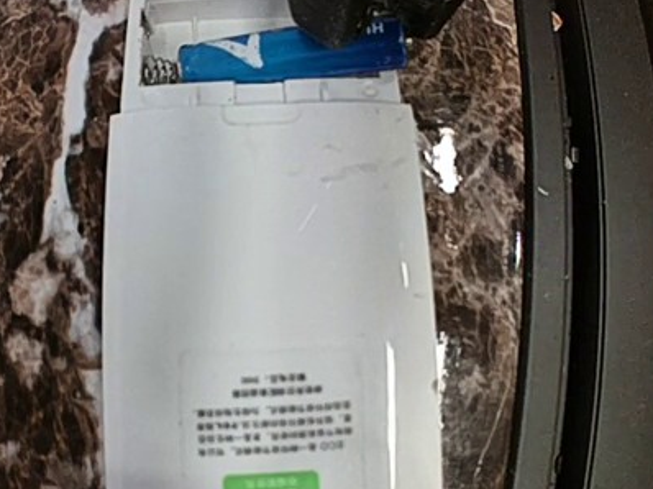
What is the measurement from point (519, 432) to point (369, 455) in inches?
1.52

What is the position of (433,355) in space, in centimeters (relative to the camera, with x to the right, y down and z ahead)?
(1.7, 1.8, 8.8)

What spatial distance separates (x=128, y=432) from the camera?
81 millimetres

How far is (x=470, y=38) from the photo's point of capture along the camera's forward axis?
12.2 centimetres

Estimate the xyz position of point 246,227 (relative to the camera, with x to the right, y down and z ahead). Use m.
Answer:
(-0.013, -0.003, 0.089)

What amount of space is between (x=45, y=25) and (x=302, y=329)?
0.307ft

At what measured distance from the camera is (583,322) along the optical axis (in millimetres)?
111

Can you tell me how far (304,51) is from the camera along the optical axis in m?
0.097

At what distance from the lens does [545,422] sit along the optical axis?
0.344ft

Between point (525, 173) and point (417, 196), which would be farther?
point (525, 173)

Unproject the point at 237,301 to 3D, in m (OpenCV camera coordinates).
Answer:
(-0.014, 0.009, 0.086)

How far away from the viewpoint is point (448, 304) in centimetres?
10.8

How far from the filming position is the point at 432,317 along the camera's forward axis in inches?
3.52

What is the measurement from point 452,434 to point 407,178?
4.9 centimetres

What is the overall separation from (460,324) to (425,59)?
57mm

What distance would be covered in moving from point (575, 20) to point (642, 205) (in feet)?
0.165

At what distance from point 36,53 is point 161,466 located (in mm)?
95

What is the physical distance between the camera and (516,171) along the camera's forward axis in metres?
0.116

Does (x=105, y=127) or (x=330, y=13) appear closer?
(x=330, y=13)

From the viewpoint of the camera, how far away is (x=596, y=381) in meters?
0.108
